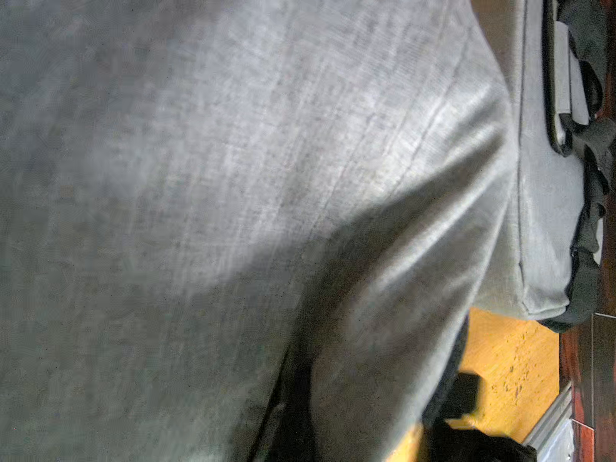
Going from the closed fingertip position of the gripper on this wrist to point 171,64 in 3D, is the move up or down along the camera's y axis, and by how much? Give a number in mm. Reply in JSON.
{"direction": "up", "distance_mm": 84}

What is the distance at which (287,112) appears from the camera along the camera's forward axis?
0.061 meters

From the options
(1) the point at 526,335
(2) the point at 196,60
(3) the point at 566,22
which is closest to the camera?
(2) the point at 196,60

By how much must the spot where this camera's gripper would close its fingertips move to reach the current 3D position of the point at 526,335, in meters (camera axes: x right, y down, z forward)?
(0.353, 0.108, 0.322)

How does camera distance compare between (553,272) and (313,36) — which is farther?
(553,272)

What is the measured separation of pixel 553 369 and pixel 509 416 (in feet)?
0.667

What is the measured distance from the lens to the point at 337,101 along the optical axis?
0.063m

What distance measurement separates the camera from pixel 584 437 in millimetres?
519

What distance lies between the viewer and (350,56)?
0.062 meters

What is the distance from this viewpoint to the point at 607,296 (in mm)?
468

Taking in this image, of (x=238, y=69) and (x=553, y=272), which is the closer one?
(x=238, y=69)

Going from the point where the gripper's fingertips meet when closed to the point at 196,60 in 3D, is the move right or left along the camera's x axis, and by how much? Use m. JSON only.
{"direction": "left", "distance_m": 0.025}

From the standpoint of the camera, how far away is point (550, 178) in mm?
237

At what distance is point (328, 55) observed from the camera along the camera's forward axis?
0.198 ft

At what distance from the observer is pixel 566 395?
519 mm

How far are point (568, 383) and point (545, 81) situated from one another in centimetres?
59.8

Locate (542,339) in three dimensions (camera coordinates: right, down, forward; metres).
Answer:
(0.419, 0.182, 0.460)

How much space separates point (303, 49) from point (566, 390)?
77.7 cm

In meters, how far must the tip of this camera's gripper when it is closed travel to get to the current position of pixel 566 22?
0.377

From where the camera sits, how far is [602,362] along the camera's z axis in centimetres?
48.4

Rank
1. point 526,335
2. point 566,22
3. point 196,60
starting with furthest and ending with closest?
point 526,335, point 566,22, point 196,60

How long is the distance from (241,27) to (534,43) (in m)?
0.279

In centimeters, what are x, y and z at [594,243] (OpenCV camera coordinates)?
(33.9, 1.4, 30.3)

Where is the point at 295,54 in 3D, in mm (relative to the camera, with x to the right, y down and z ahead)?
(-3, -38, 59)

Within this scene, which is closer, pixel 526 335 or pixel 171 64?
pixel 171 64

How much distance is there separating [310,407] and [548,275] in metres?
0.284

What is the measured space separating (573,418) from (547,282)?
0.528 metres
